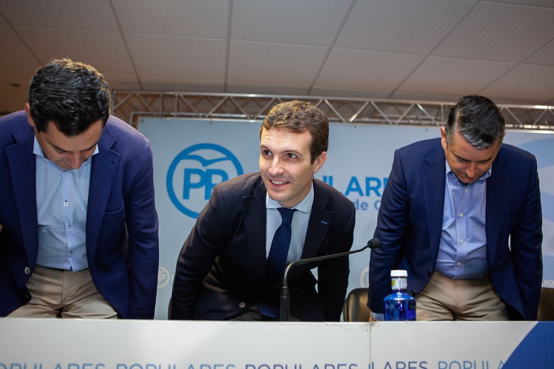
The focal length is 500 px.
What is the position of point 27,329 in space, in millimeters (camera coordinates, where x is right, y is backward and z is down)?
(-591, -1194, 344)

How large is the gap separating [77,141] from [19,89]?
4352mm

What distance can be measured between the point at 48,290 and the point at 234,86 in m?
3.65

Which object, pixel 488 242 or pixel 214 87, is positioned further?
pixel 214 87

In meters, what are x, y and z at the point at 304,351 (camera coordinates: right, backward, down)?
(0.07, -1.23, 0.41)

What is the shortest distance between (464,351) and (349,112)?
4671 millimetres

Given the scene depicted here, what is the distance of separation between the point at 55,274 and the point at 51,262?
5 cm

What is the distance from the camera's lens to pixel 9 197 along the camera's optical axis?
1667 mm

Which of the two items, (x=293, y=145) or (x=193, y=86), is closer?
(x=293, y=145)

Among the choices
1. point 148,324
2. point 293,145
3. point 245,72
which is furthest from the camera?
point 245,72

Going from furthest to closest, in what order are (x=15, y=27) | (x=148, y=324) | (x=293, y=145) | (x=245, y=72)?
(x=245, y=72)
(x=15, y=27)
(x=293, y=145)
(x=148, y=324)

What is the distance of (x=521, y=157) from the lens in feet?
6.91

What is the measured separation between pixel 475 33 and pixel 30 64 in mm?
3923

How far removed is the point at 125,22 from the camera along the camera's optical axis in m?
3.94

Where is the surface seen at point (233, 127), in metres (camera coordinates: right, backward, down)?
(-0.40, -4.69, -0.53)

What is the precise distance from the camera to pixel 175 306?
6.62 feet

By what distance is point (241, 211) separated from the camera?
194 centimetres

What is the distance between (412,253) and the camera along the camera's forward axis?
2102 mm

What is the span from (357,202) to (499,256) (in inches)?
99.2

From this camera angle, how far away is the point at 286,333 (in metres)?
1.23

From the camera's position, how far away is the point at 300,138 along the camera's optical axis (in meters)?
1.84

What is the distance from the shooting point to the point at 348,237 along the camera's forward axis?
2.09 metres

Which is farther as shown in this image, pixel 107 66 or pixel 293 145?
pixel 107 66
